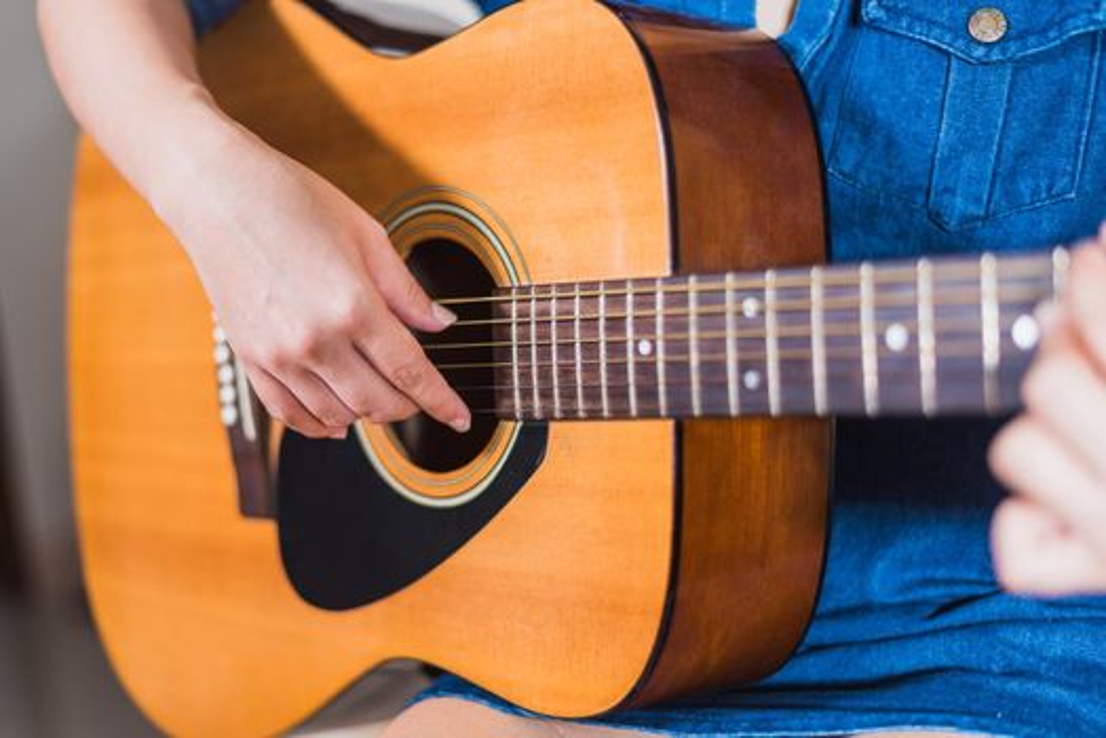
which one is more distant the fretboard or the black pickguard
the black pickguard

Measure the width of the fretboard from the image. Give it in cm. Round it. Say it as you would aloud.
five centimetres

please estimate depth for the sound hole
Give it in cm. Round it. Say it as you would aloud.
eighty-four centimetres

